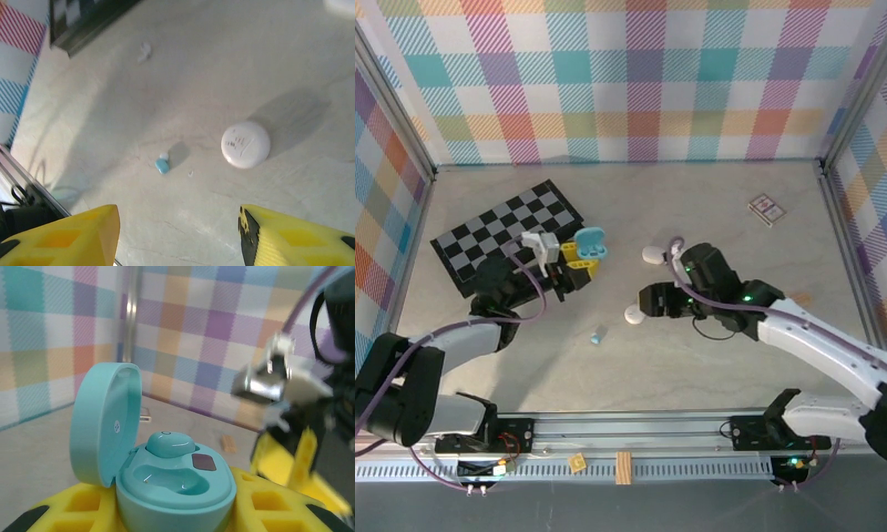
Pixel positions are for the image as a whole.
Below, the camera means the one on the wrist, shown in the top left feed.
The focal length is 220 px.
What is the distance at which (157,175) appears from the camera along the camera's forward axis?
296 mm

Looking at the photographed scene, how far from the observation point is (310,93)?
0.211 metres

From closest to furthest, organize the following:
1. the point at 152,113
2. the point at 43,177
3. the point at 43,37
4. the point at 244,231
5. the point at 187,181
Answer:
the point at 244,231, the point at 187,181, the point at 152,113, the point at 43,177, the point at 43,37

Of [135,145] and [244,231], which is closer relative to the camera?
[244,231]

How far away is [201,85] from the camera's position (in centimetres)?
27.8

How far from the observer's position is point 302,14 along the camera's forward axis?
224mm

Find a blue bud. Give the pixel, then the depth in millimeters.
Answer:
(162,164), 280 millimeters

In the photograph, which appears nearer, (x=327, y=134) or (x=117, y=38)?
(x=327, y=134)

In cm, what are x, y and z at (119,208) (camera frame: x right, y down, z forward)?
(-8.3, 11.2, 32.6)

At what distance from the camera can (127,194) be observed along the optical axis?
1.053ft

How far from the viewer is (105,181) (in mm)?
350

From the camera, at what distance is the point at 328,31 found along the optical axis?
20.9 centimetres

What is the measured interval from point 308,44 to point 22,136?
61.3cm

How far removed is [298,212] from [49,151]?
459 mm

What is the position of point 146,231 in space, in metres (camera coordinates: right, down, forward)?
(-0.038, 0.132, 0.293)

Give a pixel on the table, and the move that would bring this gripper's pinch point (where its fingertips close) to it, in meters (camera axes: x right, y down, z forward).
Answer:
(249,66), offset (0.084, -0.111, 0.155)

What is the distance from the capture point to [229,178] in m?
0.242

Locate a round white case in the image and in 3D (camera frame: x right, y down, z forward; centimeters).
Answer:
(245, 144), at (7.1, 1.1, 21.7)

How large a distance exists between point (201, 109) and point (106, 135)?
177mm

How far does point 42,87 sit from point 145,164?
0.378 m
